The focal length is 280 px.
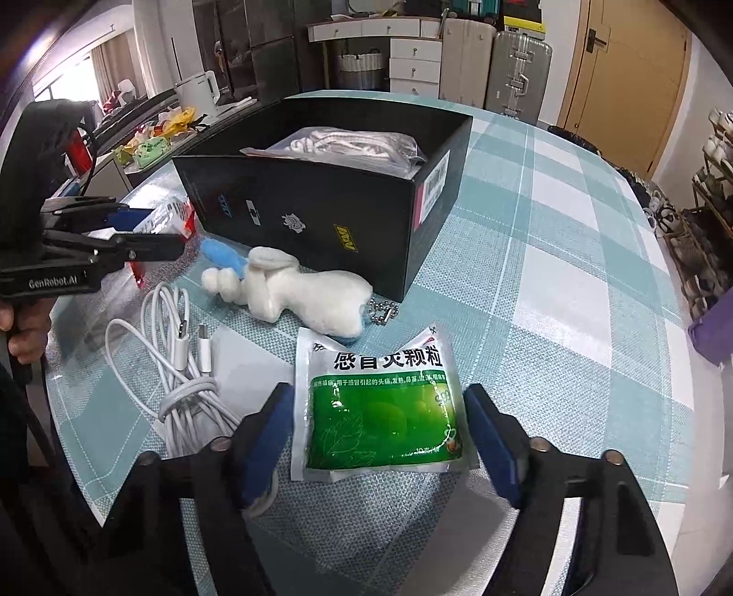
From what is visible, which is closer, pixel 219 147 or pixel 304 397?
pixel 304 397

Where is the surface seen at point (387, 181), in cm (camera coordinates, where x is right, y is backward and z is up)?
(0.3, -9.4, 4.9)

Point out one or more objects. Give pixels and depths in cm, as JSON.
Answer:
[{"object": "green sachet", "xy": [380, 412], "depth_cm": 10.8}]

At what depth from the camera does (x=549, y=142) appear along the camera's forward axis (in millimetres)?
317

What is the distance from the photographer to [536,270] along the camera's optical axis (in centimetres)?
16.7

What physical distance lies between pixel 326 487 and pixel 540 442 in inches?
3.35

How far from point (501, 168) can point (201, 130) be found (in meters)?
0.963

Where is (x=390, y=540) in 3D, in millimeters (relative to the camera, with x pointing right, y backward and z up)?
(4, -89, -91)

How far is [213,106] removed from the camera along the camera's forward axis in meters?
0.722

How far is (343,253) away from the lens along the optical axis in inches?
5.45

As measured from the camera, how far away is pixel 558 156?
0.949ft

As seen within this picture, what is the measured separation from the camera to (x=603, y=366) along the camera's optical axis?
0.128 m

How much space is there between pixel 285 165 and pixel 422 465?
14.1cm

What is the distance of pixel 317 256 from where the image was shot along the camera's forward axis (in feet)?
0.495

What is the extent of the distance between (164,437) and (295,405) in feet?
0.265

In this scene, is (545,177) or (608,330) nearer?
(608,330)

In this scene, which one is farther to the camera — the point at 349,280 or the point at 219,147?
the point at 219,147

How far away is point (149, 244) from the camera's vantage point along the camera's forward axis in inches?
4.88
